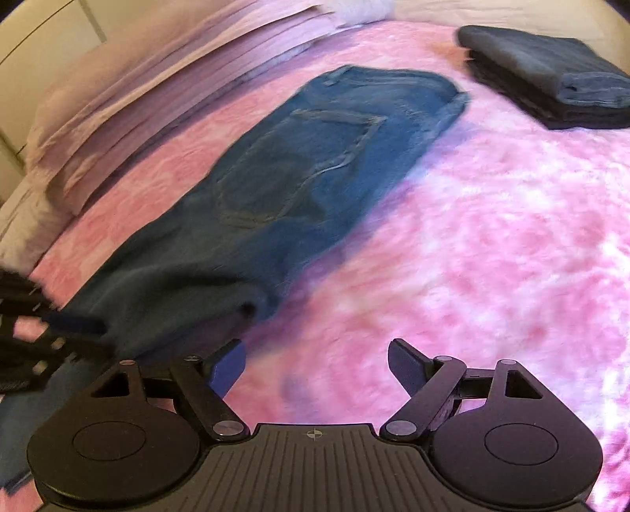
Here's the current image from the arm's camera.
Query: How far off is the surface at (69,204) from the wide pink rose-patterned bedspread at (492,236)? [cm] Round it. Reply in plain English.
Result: approx 69 centimetres
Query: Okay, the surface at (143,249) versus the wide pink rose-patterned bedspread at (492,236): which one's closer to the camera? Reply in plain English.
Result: the wide pink rose-patterned bedspread at (492,236)
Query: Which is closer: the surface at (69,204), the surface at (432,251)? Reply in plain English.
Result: The surface at (432,251) is nearer.
